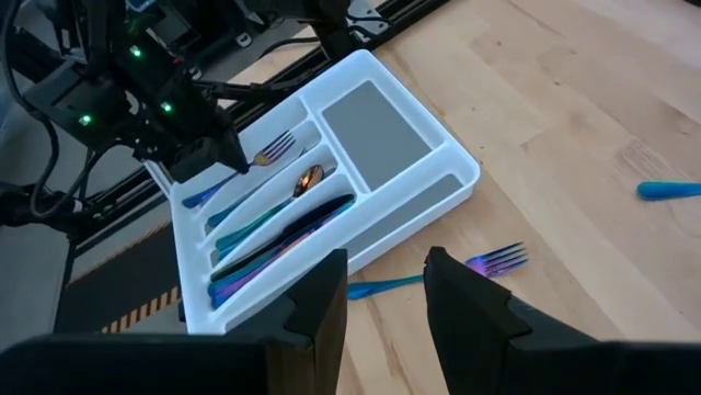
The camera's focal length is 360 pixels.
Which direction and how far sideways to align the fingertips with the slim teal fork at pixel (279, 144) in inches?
left 4.7
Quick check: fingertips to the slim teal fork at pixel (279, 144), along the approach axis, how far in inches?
16.9
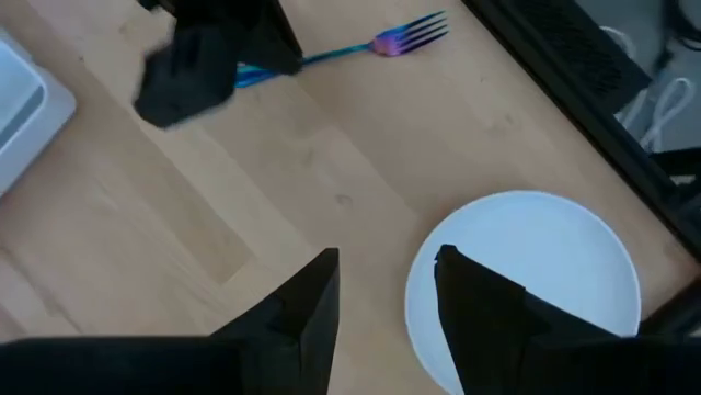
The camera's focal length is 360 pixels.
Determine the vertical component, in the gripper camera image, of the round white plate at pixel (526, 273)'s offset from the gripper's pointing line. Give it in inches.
down 4.7
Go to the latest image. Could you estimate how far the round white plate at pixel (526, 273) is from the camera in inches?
12.5
